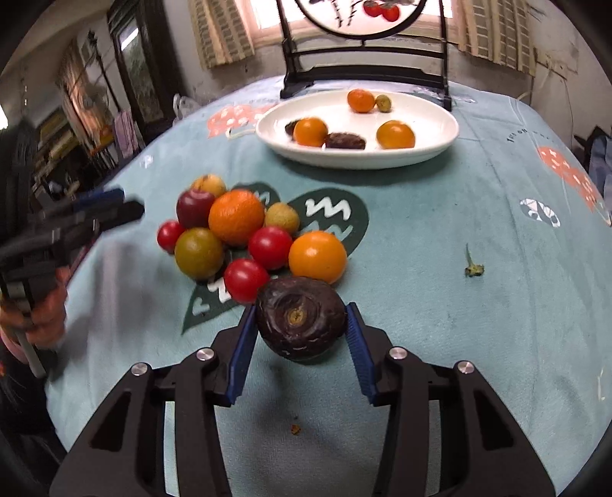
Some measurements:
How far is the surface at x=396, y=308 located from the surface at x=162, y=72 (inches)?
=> Around 68.4 inches, point to point.
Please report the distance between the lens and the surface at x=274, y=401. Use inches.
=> The depth is 4.3 inches.
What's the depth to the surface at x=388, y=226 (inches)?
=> Somewhere near 6.7 inches.
